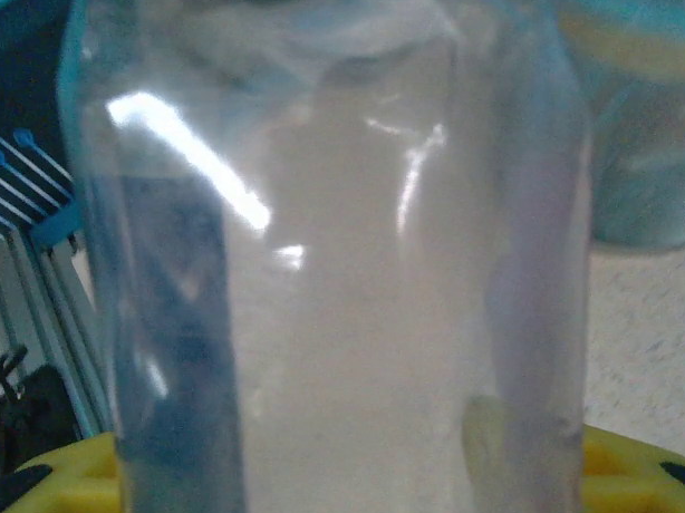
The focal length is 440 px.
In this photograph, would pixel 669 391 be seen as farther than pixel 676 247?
No

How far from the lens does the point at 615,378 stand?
0.316 meters

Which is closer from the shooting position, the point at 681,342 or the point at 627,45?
the point at 627,45

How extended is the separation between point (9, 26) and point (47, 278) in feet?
0.865

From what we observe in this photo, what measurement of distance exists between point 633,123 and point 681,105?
0.083ft

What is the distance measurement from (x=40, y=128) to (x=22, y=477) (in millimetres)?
551

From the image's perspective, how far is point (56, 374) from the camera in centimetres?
41.9

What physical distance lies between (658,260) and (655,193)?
0.304 feet

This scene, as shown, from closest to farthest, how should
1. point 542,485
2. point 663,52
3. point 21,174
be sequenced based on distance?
1. point 542,485
2. point 663,52
3. point 21,174

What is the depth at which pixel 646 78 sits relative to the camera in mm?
213

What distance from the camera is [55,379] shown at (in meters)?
0.412

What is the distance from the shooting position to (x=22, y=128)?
48.0 cm

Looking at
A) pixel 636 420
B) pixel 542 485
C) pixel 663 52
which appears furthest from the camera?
pixel 636 420

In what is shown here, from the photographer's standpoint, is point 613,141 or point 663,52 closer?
point 663,52

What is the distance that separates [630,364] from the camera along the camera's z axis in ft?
1.045

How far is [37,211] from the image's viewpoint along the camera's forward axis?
1.799 ft

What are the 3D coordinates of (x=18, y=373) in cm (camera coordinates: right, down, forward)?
(-31.8, 11.4, 42.6)

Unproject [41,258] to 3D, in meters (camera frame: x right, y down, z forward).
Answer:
(-0.367, 0.002, 0.530)

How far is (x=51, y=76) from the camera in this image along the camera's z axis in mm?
467

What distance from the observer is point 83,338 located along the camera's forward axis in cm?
45.1

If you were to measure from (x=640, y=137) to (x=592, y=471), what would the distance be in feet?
0.812

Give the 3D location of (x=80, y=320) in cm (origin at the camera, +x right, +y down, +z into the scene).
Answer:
(-27.8, 6.8, 46.3)

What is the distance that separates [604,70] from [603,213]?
0.437ft
